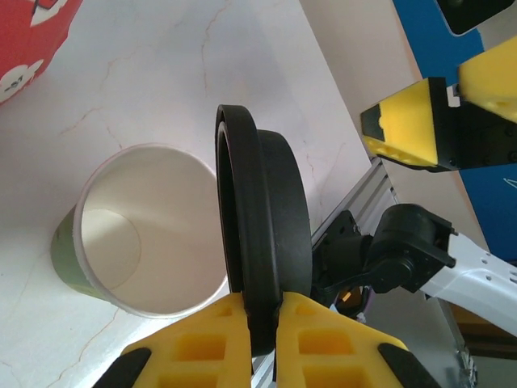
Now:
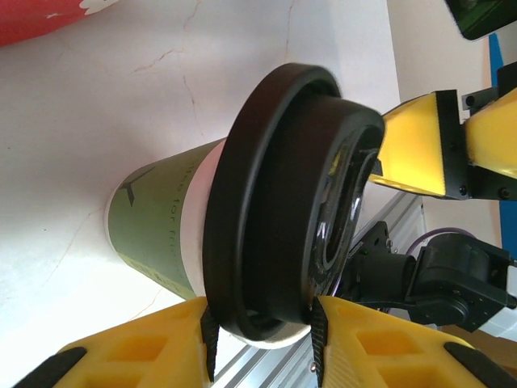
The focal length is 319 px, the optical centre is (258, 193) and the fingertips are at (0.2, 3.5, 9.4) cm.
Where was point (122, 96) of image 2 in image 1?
[52, 156]
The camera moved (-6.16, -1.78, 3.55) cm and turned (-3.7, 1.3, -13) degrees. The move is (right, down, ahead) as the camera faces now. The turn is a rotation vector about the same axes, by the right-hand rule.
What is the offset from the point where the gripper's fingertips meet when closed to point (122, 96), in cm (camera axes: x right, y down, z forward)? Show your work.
In image 1: (52, 156)
Lens distortion: small
Corrected for the turn = (52, 156) rotated by (3.7, -1.3, 13) degrees = (55, 87)
Parallax in x = 55 - 122 = -67 px
Pixels from centre = 55 - 258 = -203 px
Depth = (focal length * move right - pixels from centre * move ahead) / parallax = (319 * (-6.16) - (-203) * 3.55) / (-67) = (-1965.04 - (-720.65)) / (-67) = -1244.39 / (-67) = 18.6 cm
Right of the camera = (x - centre x) * depth / focal length = (122 - 258) * 18.6 / 319 = -7.9 cm
Down from the camera = (y - centre y) * depth / focal length = (96 - 193) * 18.6 / 319 = -5.7 cm
From the fingertips = (right, down, depth) - fingertips = (-7.9, -5.7, 18.6) - (0.2, 3.5, 9.4) = (-8.1, -9.2, 9.2) cm
Between the fingers? no
